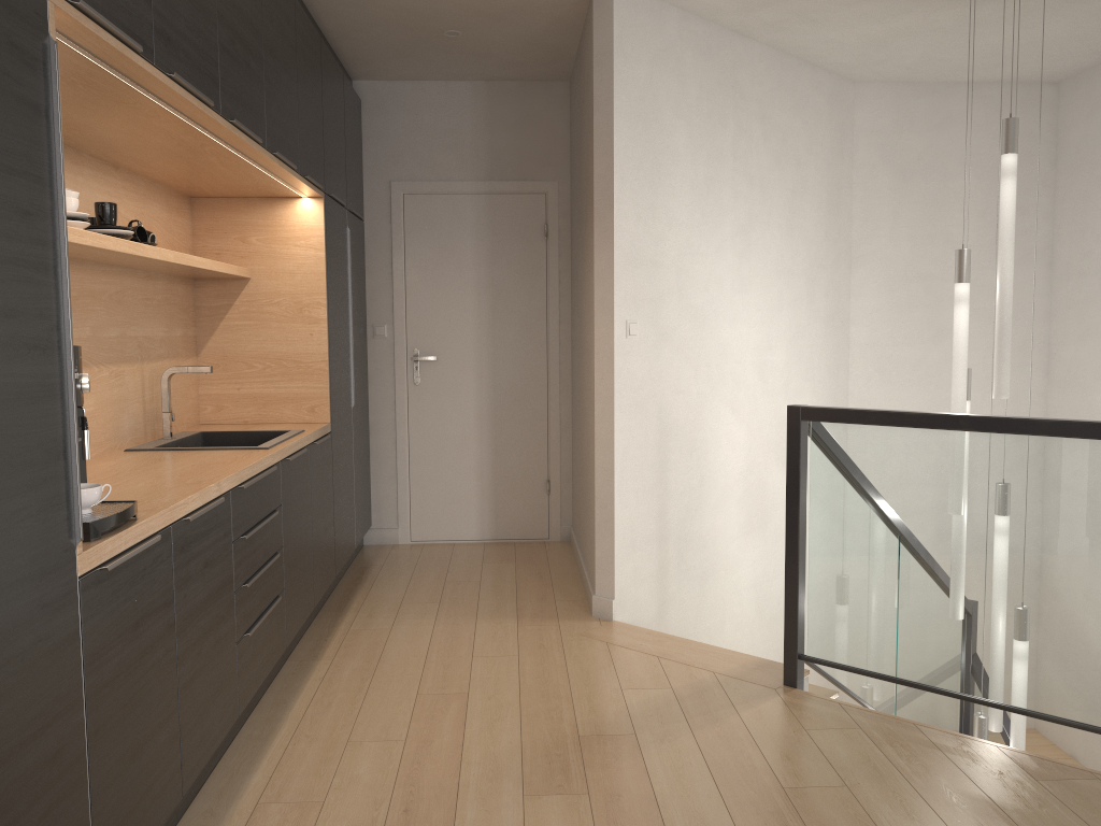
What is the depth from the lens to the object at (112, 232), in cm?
302.3
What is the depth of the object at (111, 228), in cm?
301.9
